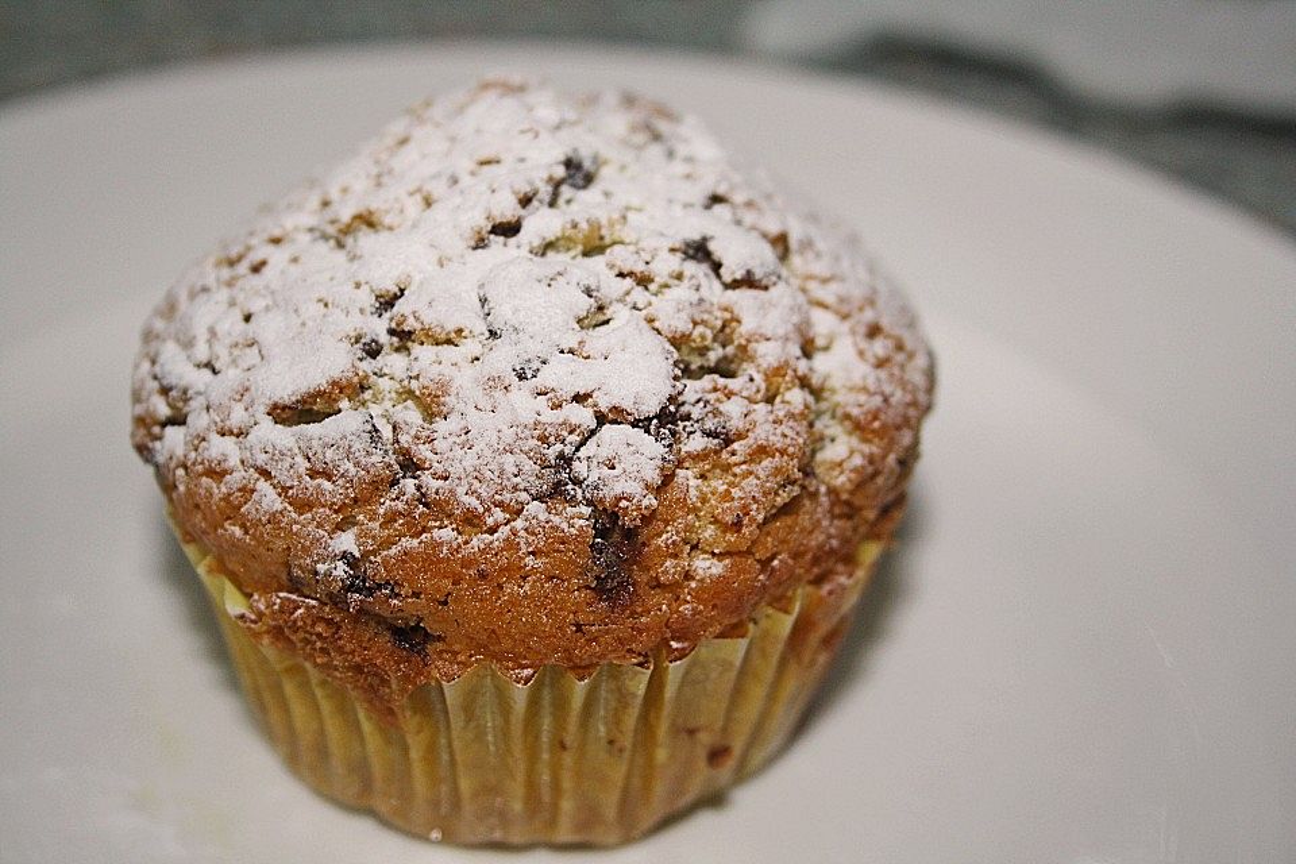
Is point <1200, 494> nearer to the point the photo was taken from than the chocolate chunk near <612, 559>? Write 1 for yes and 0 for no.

0

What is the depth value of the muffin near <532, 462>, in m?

That's 0.170 m.

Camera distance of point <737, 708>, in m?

Depth: 0.190 m.

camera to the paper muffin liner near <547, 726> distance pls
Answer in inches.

The depth is 7.2 in.

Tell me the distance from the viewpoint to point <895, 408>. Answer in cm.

Roughly 18.9 cm.

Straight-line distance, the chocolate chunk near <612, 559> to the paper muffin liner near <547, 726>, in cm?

approx 2.2 cm

